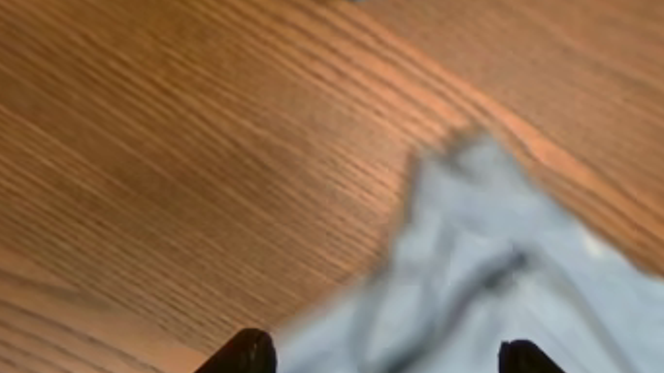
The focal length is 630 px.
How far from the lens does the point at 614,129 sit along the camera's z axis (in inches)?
11.17

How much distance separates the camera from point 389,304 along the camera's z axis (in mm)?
285

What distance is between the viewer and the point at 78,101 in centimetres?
26.6

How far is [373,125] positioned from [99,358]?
0.495 feet

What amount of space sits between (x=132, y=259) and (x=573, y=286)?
197 mm

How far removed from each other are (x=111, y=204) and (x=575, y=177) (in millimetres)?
205

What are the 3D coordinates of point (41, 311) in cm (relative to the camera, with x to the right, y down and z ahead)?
(-11.8, 5.1, 27.4)

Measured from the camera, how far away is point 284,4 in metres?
0.268

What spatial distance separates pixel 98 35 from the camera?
0.866 feet

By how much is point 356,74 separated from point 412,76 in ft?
0.082

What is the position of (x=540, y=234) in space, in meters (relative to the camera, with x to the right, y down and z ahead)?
(0.097, 0.022, 0.286)

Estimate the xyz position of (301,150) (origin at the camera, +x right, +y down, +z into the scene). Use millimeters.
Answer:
(-12, -16, 275)

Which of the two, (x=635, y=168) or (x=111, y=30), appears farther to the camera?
(x=635, y=168)

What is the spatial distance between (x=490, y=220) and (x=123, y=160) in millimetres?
161

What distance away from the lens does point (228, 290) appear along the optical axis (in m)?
0.279

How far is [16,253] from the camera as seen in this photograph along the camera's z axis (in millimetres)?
271

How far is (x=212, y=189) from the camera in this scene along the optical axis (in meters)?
0.274

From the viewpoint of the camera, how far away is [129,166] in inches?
10.65
